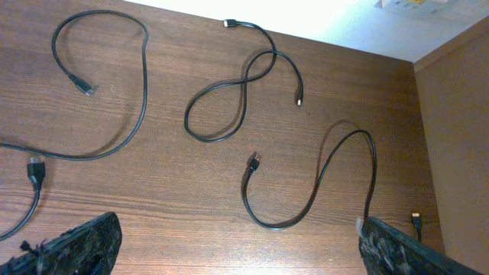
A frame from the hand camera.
Is the gripper more to the left than the plug seen at 36,167 is? Reply YES or NO.
NO.
